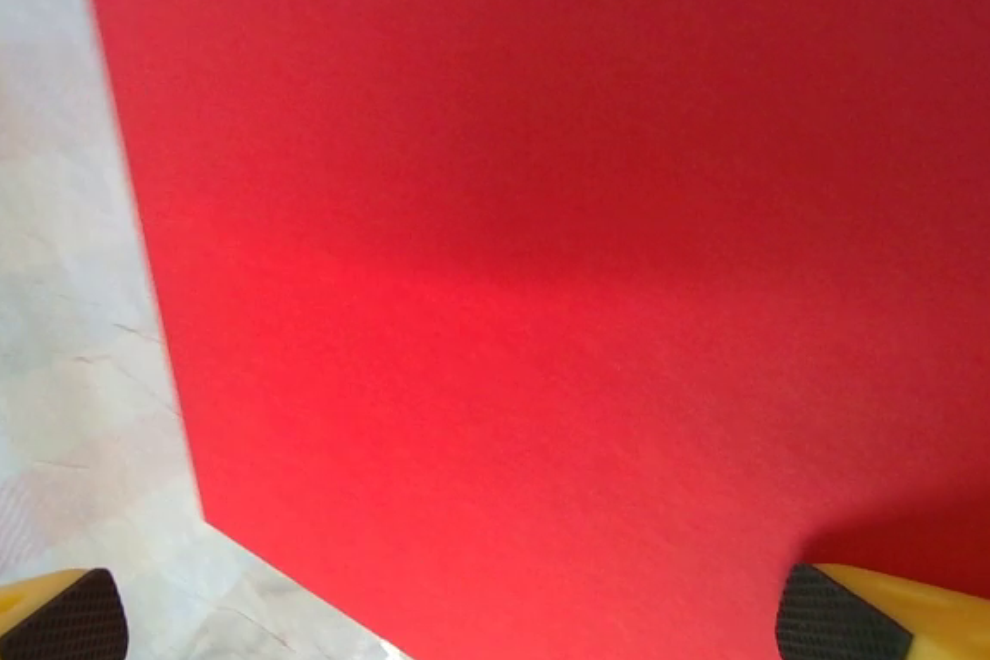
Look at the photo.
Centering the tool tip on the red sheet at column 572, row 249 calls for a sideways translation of 1.7 centimetres right.
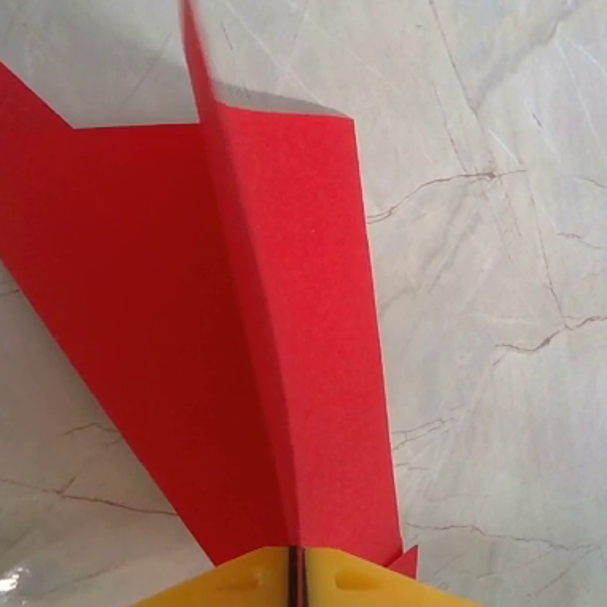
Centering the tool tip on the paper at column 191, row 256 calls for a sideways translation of 1.8 centimetres left.
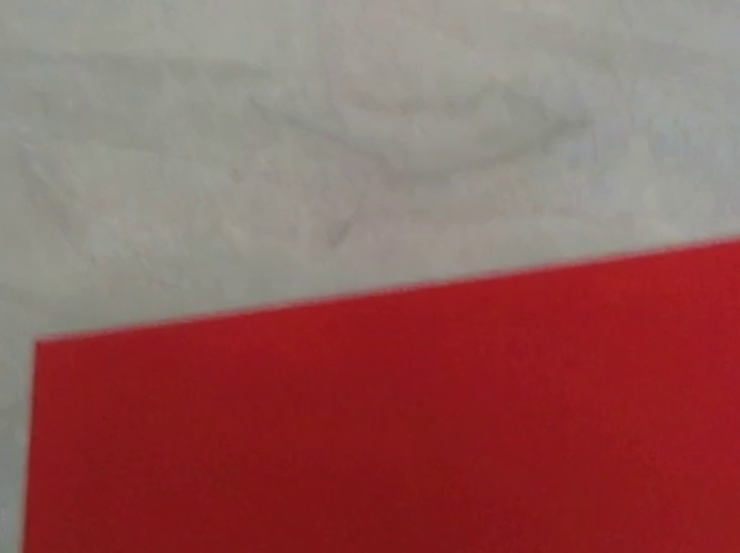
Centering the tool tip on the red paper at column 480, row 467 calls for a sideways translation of 2.6 centimetres right.
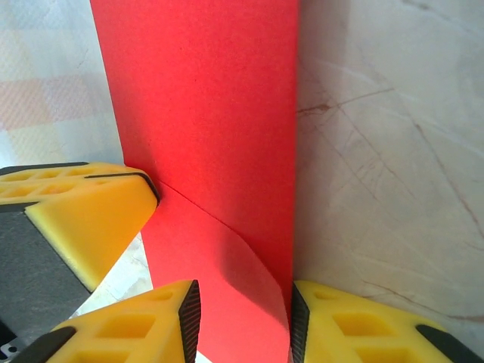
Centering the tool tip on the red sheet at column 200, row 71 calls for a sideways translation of 1.2 centimetres left.
